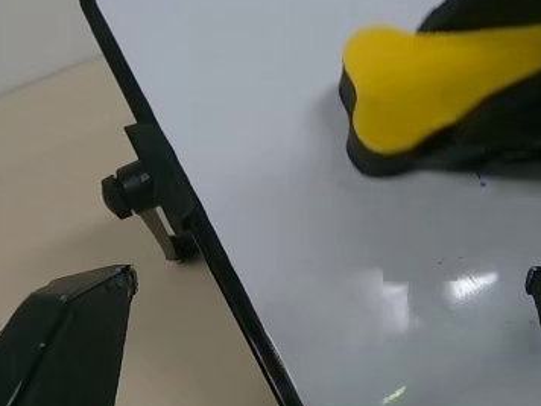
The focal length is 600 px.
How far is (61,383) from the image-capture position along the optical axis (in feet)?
0.231

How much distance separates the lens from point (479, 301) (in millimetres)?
143

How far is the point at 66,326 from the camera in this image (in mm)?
73

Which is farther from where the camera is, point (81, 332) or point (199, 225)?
point (199, 225)

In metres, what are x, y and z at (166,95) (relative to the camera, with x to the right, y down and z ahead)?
(-0.029, -0.030, 0.168)

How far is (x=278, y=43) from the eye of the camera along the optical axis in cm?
17.3

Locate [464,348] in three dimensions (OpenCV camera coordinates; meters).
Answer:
(0.046, 0.035, 0.139)

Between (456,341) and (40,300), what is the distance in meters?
0.099

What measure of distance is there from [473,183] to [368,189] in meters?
0.028

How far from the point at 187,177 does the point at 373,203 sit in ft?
0.160

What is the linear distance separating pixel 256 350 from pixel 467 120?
0.242 feet

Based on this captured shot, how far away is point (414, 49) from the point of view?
150 millimetres

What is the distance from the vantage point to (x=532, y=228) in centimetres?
15.0

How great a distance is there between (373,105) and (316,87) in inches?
1.04

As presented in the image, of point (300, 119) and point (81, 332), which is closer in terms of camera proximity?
point (81, 332)

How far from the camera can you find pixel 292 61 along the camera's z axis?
0.171 metres

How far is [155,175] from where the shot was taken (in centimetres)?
15.5

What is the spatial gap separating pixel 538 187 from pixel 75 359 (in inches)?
4.97

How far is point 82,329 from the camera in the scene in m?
0.078

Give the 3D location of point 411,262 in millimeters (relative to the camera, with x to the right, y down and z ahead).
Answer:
(35, 15, 148)

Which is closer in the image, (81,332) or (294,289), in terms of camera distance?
(81,332)
